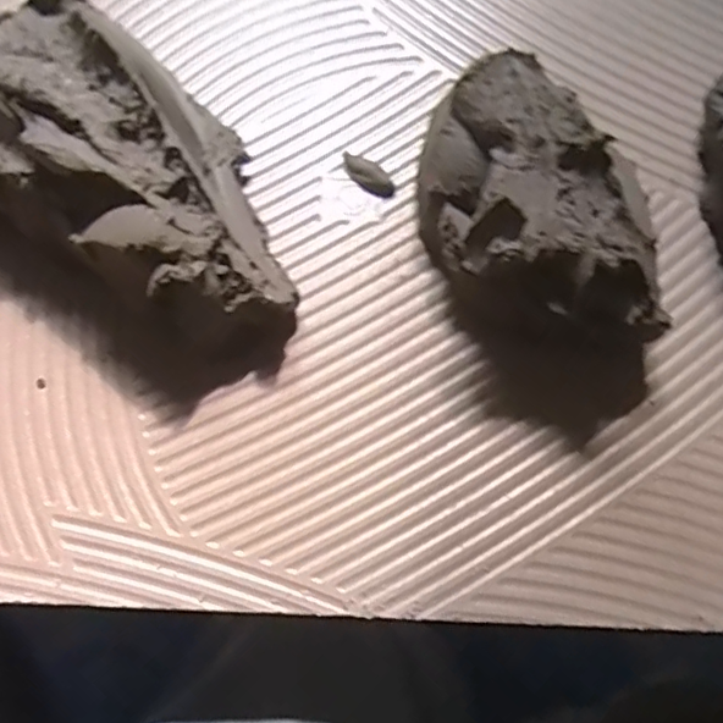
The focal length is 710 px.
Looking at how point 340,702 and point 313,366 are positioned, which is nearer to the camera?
point 313,366

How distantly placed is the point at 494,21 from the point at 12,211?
0.944 ft

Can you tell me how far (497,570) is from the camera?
1.104 feet

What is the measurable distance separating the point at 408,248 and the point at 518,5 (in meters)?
0.167

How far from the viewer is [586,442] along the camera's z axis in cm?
35.9

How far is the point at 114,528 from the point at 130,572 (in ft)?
0.075

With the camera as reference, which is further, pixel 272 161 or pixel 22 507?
pixel 272 161

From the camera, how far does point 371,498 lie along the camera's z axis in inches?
13.64

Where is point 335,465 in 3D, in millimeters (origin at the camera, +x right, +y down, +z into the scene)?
(-13, 53, 351)

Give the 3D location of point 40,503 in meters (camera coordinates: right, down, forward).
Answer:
(-0.155, 0.069, 0.333)

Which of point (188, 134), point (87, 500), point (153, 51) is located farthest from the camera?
point (153, 51)

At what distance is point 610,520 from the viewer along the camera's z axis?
0.346 meters

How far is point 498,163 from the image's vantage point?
31.8cm

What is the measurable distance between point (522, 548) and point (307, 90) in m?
0.276

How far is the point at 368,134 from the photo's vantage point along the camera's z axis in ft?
1.342

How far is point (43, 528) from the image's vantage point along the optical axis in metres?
0.331

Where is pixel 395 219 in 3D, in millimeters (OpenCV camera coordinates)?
(18, -75, 394)

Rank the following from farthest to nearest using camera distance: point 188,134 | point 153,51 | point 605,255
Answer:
1. point 153,51
2. point 188,134
3. point 605,255

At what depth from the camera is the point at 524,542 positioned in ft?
1.120

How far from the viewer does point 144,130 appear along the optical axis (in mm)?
334

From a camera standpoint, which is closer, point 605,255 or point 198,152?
point 605,255

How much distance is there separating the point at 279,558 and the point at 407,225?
0.620ft

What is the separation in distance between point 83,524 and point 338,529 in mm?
124
